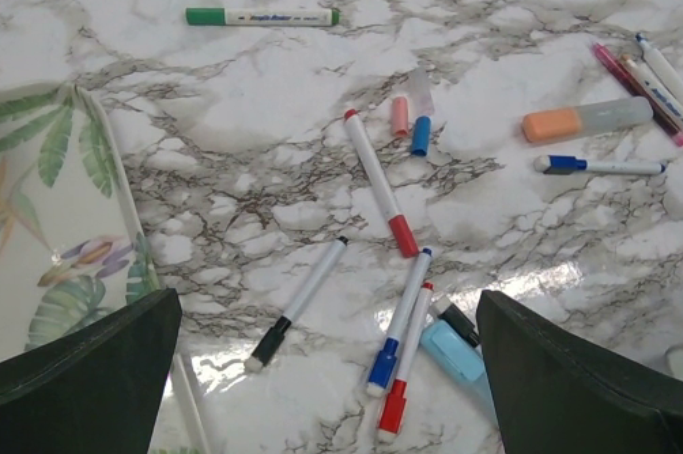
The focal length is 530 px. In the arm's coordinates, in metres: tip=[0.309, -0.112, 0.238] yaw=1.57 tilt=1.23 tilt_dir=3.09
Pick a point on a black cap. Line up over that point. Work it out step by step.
Black cap: at (271, 347)
Spot straight below the gripper: (299, 378)
Error right in the image ≈ -0.020 m
Error up in the image ≈ 0.019 m
Image right, in the arm's axes = (cos(yaw), sin(yaw)) = (cos(1.57), sin(1.57)) = (0.001, 1.000)
Image up, in the arm's axes = (-sin(yaw), cos(yaw)) = (-1.000, 0.001)
Move = error right * image right + error up * image up = -0.020 * (0.001, 1.000) + 0.019 * (-1.000, 0.001) = (-0.019, -0.020) m
Goal = tip + move = (0.309, -0.112) + (-0.019, -0.020) = (0.290, -0.132) m
Distance to move = sqrt((-0.019)^2 + (-0.020)^2) = 0.028 m
Lined up before the move (within 0.02 m)? 0.028 >= 0.02, so no
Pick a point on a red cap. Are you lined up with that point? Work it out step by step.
Red cap: at (403, 237)
Spot straight below the gripper: (299, 378)
Error right in the image ≈ 0.072 m
Error up in the image ≈ 0.099 m
Image right, in the arm's axes = (cos(yaw), sin(yaw)) = (cos(1.57), sin(1.57)) = (0.001, 1.000)
Image up, in the arm's axes = (-sin(yaw), cos(yaw)) = (-1.000, 0.001)
Move = error right * image right + error up * image up = 0.072 * (0.001, 1.000) + 0.099 * (-1.000, 0.001) = (-0.099, 0.072) m
Goal = tip + move = (0.309, -0.112) + (-0.099, 0.072) = (0.210, -0.040) m
Distance to move = sqrt((-0.099)^2 + 0.072^2) = 0.122 m
Lined up (within 0.02 m)? 0.122 >= 0.02, so no
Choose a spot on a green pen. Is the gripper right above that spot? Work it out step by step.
Green pen: at (263, 16)
Spot straight below the gripper: (299, 378)
Error right in the image ≈ -0.038 m
Error up in the image ≈ 0.281 m
Image right, in the arm's axes = (cos(yaw), sin(yaw)) = (cos(1.57), sin(1.57)) = (0.001, 1.000)
Image up, in the arm's axes = (-sin(yaw), cos(yaw)) = (-1.000, 0.001)
Move = error right * image right + error up * image up = -0.038 * (0.001, 1.000) + 0.281 * (-1.000, 0.001) = (-0.281, -0.038) m
Goal = tip + move = (0.309, -0.112) + (-0.281, -0.038) = (0.028, -0.150) m
Distance to move = sqrt((-0.281)^2 + (-0.038)^2) = 0.284 m
Lined up (within 0.02 m)? 0.284 >= 0.02, so no
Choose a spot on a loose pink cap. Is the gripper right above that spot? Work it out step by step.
Loose pink cap: at (400, 114)
Spot straight below the gripper: (299, 378)
Error right in the image ≈ 0.073 m
Error up in the image ≈ 0.200 m
Image right, in the arm's axes = (cos(yaw), sin(yaw)) = (cos(1.57), sin(1.57)) = (0.001, 1.000)
Image up, in the arm's axes = (-sin(yaw), cos(yaw)) = (-1.000, 0.001)
Move = error right * image right + error up * image up = 0.073 * (0.001, 1.000) + 0.200 * (-1.000, 0.001) = (-0.200, 0.073) m
Goal = tip + move = (0.309, -0.112) + (-0.200, 0.073) = (0.109, -0.039) m
Distance to move = sqrt((-0.200)^2 + 0.073^2) = 0.213 m
Lined up (within 0.02 m)? 0.213 >= 0.02, so no
